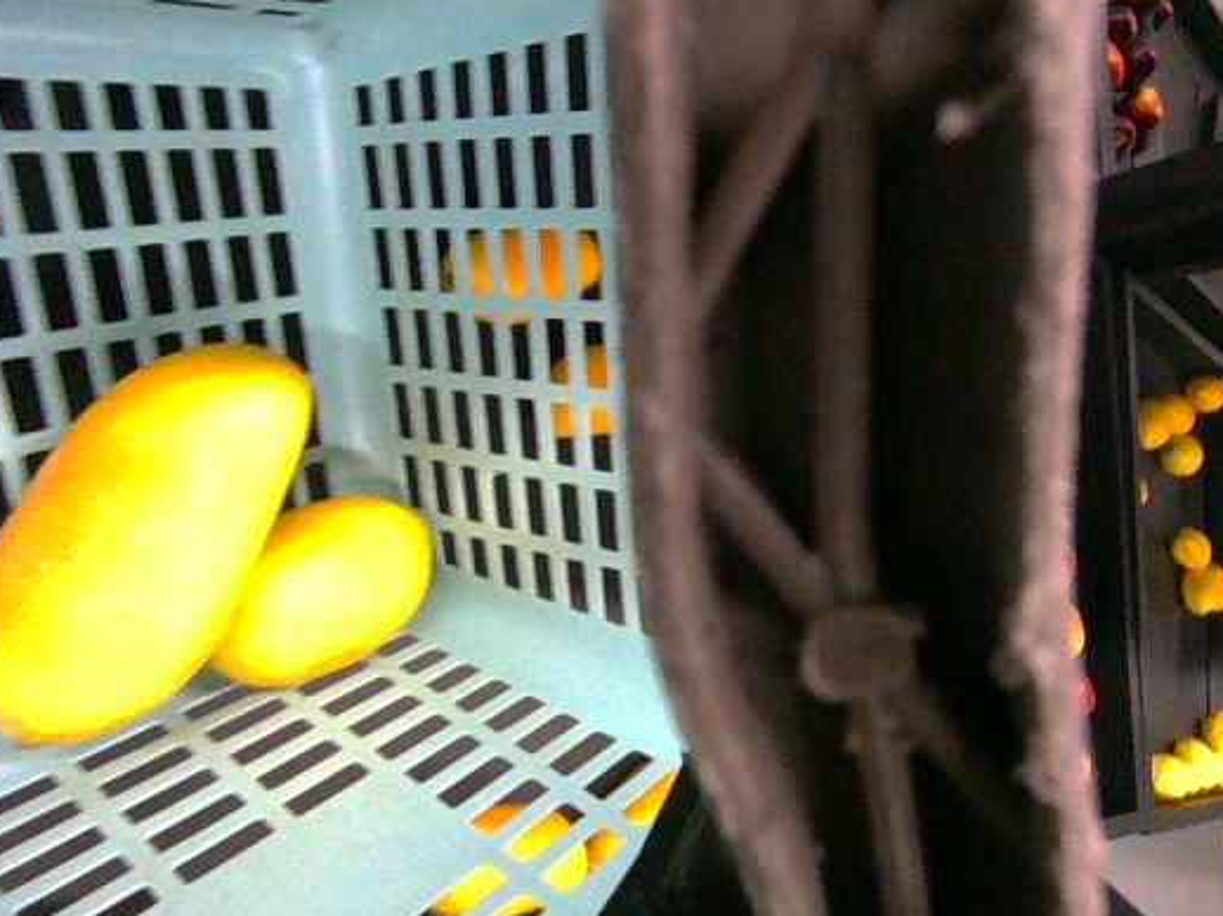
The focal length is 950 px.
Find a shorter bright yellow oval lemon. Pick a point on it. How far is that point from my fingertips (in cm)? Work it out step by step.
Where the fingertips would meet: pixel (801, 644), depth ≈ 10.2 cm
Shorter bright yellow oval lemon: pixel (331, 586), depth ≈ 28.2 cm
Ahead = object depth - fingertip depth = 28.2 - 10.2 = 18.0 cm
Right of the fingertips ≈ -12.5 cm
Down from the fingertips ≈ 2.1 cm
Straight-line distance = √(ahead² + right² + down²) = √(18.0² + (-12.5)² + 2.1²) = 22.0 cm
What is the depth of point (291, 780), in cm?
25.0
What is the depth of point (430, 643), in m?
0.313
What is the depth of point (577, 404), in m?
0.286
